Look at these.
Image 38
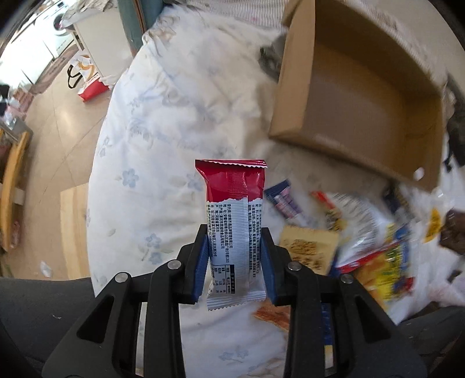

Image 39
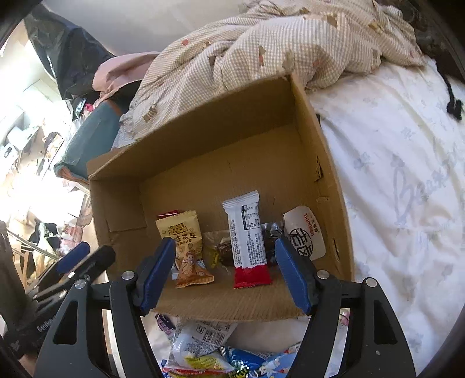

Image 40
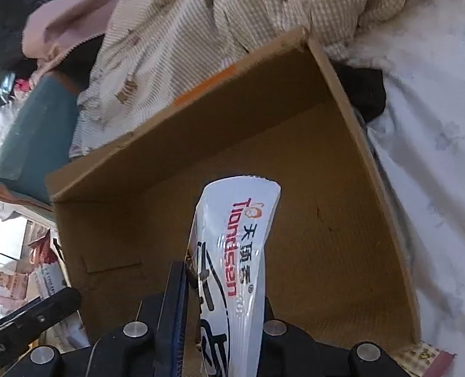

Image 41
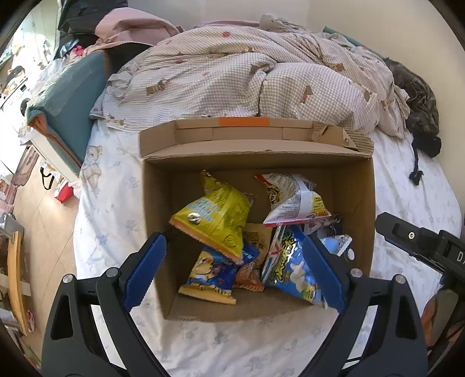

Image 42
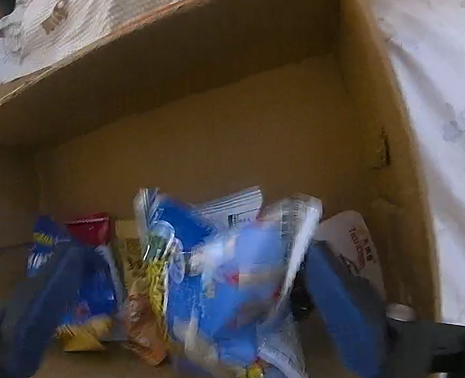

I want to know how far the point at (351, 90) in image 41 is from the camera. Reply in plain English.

Maybe 31.6 cm.

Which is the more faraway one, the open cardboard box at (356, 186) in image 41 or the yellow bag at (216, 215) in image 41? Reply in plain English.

The open cardboard box sits farther back.

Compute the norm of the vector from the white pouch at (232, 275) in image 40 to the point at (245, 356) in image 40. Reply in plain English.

~2.3 cm

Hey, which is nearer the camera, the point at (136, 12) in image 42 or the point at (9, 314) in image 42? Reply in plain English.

The nearer one is the point at (9, 314) in image 42.

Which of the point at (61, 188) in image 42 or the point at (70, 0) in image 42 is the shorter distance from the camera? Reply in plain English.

Pretty sure it's the point at (61, 188) in image 42.

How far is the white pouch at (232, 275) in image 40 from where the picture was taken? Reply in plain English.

Estimated at 8.3 cm.

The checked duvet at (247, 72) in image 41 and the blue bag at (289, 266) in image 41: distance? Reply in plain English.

About 43.3 cm, straight-line.

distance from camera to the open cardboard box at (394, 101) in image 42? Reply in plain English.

It's about 10.1 cm away.

